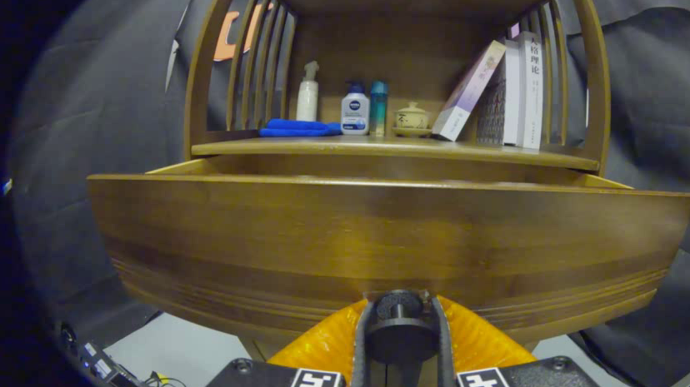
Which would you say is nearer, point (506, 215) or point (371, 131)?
point (506, 215)

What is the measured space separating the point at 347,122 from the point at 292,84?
20.7 cm

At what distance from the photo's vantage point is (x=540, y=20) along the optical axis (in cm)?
29.8

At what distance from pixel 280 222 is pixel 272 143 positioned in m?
0.212

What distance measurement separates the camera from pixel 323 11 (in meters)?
0.528

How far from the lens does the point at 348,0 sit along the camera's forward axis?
46.6cm

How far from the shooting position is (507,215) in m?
0.113

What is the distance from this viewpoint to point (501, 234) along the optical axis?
4.56 inches

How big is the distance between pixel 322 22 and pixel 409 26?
227 mm

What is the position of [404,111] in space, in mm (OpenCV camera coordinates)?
(116, -194, 519)

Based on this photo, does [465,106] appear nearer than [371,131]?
Yes

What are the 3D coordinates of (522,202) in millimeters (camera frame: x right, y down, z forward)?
(85, 5, 110)

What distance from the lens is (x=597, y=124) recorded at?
0.693 ft

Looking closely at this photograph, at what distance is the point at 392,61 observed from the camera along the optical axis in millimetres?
569

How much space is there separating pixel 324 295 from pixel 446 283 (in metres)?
0.068

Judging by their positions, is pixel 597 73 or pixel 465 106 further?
pixel 465 106

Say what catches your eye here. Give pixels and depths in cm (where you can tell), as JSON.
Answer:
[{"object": "folded blue cloth", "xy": [294, 132]}, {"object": "small white-and-blue bottle", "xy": [355, 111], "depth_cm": 57.2}, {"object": "dark round knob", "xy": [399, 309]}, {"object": "wooden drawer", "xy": [390, 240], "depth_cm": 12.6}, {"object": "small lidded pot", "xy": [412, 117], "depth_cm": 51.5}, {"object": "wooden countertop", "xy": [398, 149], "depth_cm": 27.5}]

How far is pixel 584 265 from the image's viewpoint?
0.364 ft
